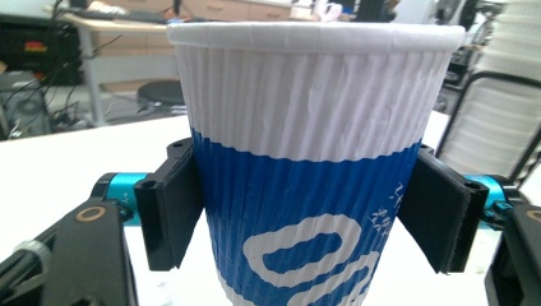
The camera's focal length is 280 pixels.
the spot at 416,109 z distance from camera:
61 millimetres
farther of the spot at 249,253 and the spot at 177,19:
the spot at 177,19
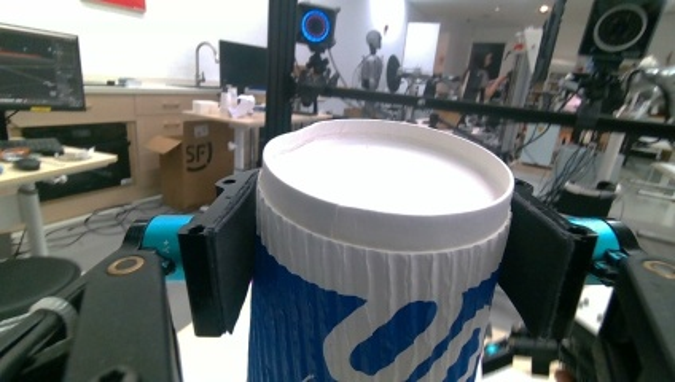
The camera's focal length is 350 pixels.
the spot at 387,61 z distance from camera:
4101 millimetres
farther of the spot at 19,155 and the spot at 204,113:
the spot at 204,113
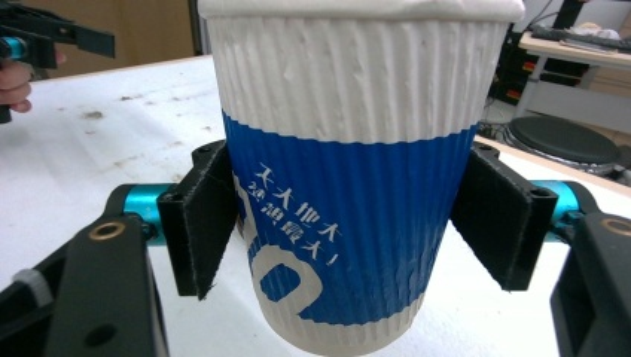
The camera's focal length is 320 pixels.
the spot at 476,280 z distance from camera:
240 millimetres
farther of the spot at 240,149 and the spot at 76,174:
the spot at 76,174
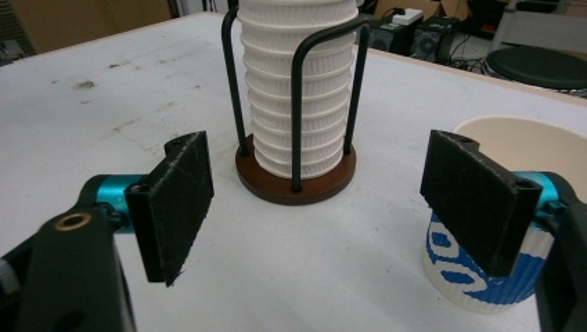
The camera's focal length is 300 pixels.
the spot at 44,33 z distance from camera:
1531 millimetres
farther of the spot at 453,111 and the spot at 50,187:
the spot at 453,111
